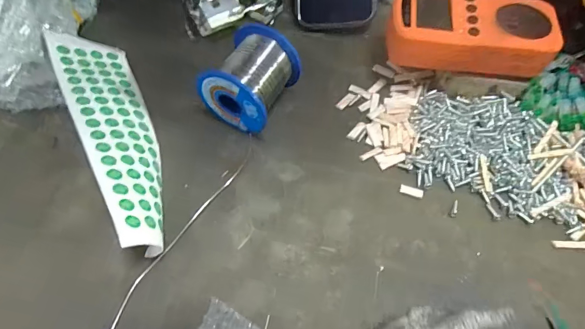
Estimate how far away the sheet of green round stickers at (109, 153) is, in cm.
28.9
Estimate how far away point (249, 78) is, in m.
0.281
